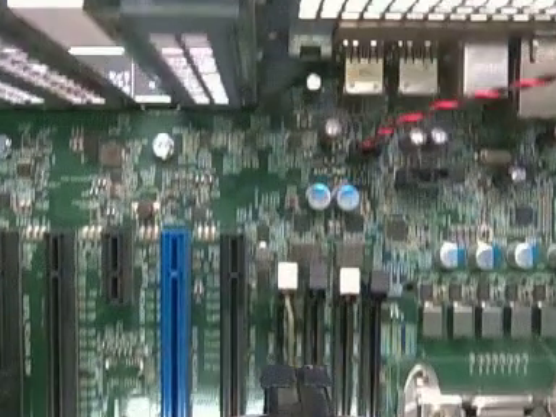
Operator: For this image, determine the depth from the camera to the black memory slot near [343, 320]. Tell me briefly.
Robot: Maybe 20.5cm.
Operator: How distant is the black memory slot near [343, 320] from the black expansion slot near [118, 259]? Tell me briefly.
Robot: Close to 8.3cm.
